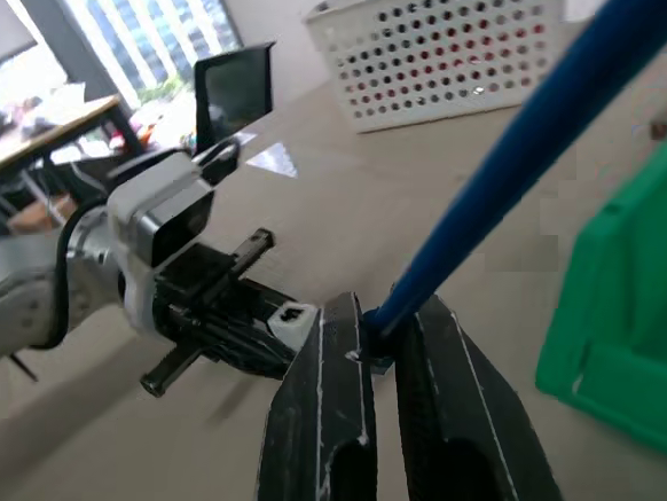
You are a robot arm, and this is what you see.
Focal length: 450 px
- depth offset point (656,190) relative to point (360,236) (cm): -18.4
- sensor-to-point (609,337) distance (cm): 17.8
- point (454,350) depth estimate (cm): 7.2
